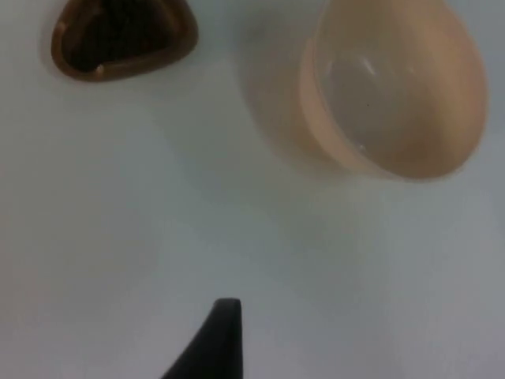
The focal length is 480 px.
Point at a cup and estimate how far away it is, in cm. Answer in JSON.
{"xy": [119, 35], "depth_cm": 31.3}
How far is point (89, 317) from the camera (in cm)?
29.2
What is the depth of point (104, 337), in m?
0.29
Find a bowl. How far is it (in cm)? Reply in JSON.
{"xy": [394, 88], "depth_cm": 39.3}
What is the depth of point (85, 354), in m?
0.29
